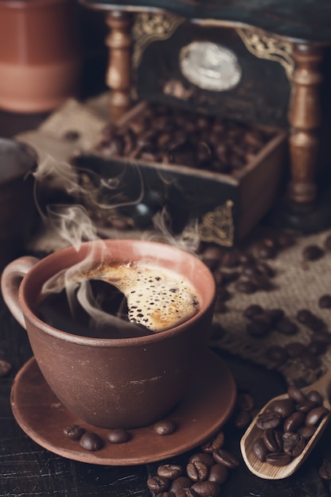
Regardless of distance from the camera, is the metal ornament plate at pixel <210, 66> or the clay saucer at pixel <143, 440> bigger?

the clay saucer

How far away from the viewer does the saucer rim at pixel <146, 430> sit? No need to be exact.

roughly 60 centimeters

How long is it, the cup rim at pixel <126, 340>? No need to be exact.

roughly 9 centimeters

